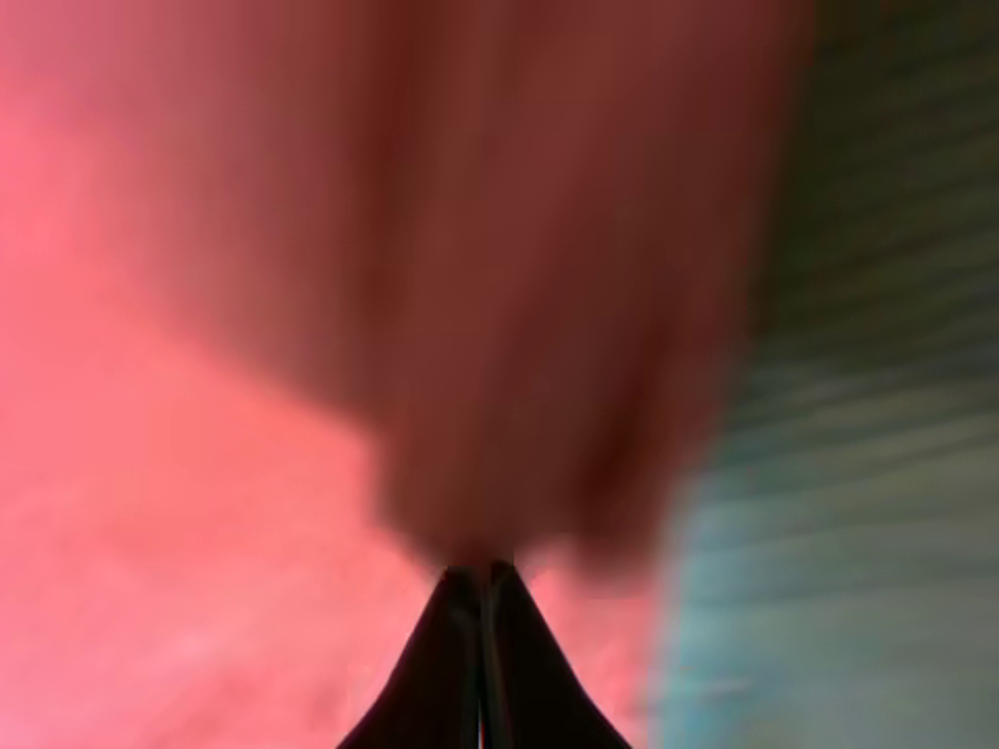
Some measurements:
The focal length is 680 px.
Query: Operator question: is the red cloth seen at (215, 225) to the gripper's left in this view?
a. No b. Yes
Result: b.
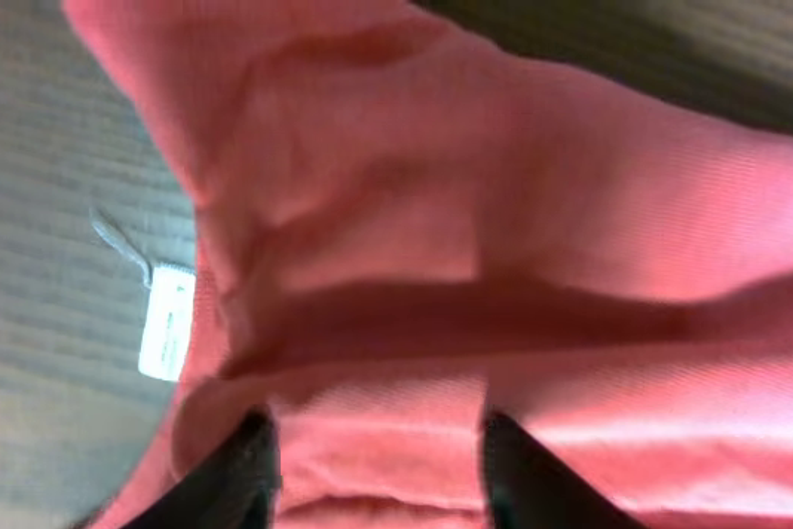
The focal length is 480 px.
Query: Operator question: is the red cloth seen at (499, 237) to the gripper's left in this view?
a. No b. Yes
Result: a.
